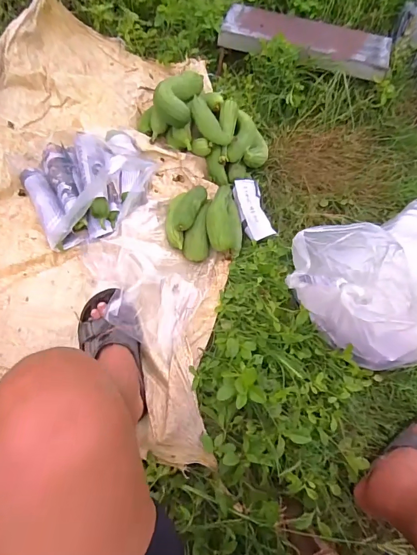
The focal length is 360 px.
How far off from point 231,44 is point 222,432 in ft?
3.486

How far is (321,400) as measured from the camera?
0.716m

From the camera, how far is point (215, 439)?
0.677m

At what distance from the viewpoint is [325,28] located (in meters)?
1.125

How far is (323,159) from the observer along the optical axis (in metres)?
1.074

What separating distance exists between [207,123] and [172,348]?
58.4 centimetres

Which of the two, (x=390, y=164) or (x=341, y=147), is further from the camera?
(x=341, y=147)

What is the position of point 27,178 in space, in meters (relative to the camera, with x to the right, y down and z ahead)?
(-0.454, -0.250, 0.917)

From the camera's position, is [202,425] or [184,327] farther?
[184,327]

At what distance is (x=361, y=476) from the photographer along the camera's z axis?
0.691m

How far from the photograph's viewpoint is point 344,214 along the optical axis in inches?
37.22

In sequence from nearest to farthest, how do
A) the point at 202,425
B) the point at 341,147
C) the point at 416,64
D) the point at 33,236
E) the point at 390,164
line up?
1. the point at 202,425
2. the point at 33,236
3. the point at 390,164
4. the point at 341,147
5. the point at 416,64

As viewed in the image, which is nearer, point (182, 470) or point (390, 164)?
point (182, 470)

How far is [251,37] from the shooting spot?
104.3 cm

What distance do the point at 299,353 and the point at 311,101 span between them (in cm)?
77.6

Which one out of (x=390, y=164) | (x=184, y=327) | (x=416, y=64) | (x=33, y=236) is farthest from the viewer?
(x=416, y=64)

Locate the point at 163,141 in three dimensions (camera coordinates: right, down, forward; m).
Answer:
(-0.125, -0.379, 1.020)

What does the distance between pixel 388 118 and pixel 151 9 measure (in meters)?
0.861

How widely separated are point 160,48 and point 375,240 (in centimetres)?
104.4

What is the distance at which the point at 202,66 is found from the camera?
109.4 cm

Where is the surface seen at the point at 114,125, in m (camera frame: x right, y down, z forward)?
(-0.270, -0.435, 1.043)

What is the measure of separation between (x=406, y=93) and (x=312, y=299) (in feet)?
2.795

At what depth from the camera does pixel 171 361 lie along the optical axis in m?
0.733
